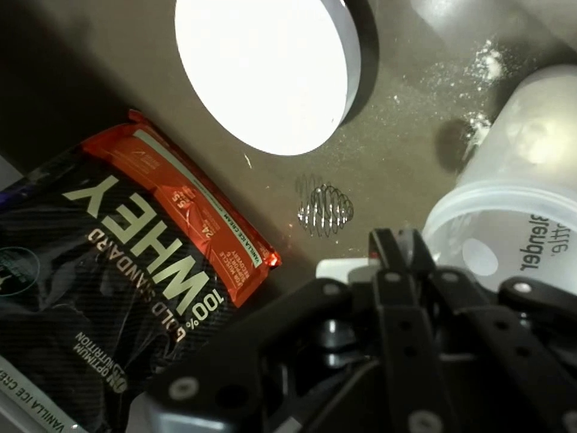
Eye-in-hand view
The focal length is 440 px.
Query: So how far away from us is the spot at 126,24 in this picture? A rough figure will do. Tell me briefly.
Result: 516 millimetres, roughly.
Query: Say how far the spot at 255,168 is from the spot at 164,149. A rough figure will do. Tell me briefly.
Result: 117 millimetres or so.
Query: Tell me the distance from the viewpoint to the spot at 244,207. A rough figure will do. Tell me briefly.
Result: Depth: 555 millimetres.
